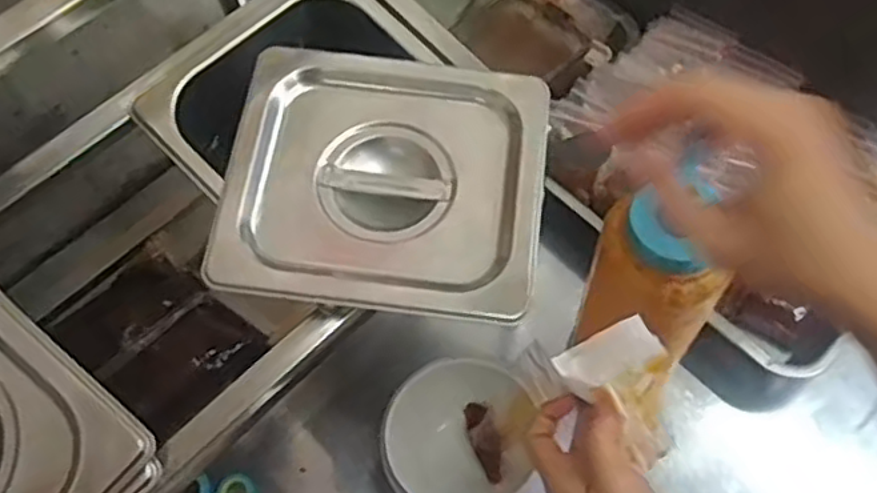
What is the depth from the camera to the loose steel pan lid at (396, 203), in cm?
42.9
